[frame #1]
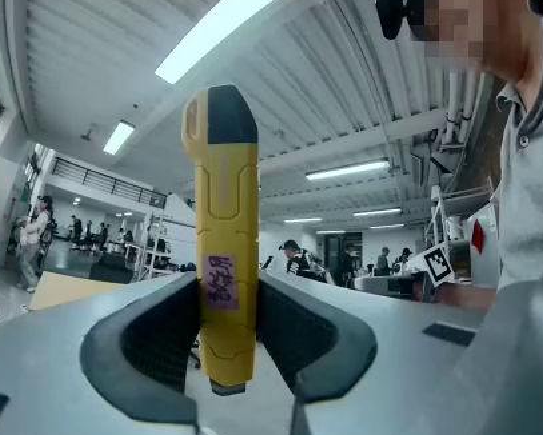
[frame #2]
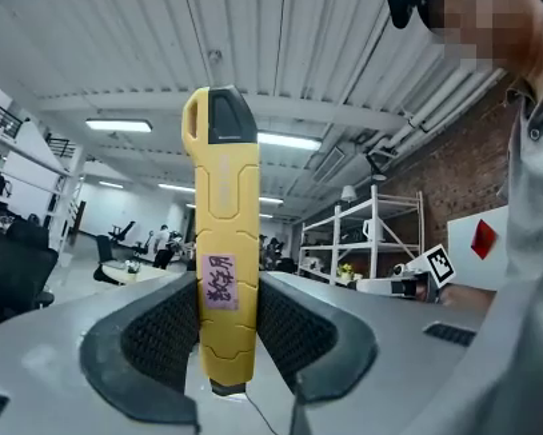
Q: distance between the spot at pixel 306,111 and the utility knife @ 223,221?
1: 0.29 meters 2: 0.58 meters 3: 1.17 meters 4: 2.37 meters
4
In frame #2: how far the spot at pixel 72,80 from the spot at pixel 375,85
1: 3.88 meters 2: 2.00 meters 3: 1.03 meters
1
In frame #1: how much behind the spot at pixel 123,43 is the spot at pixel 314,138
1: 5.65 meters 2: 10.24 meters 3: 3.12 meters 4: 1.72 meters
4
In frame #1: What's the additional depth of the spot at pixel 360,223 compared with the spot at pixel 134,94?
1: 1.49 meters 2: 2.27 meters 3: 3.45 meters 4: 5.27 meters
3
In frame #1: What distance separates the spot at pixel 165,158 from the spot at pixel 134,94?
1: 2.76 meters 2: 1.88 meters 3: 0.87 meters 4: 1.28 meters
2
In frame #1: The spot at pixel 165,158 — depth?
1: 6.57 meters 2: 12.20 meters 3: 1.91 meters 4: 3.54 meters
4
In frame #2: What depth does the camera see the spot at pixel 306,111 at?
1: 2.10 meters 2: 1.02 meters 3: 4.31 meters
1
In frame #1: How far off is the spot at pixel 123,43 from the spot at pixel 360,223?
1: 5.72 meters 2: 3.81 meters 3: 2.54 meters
1
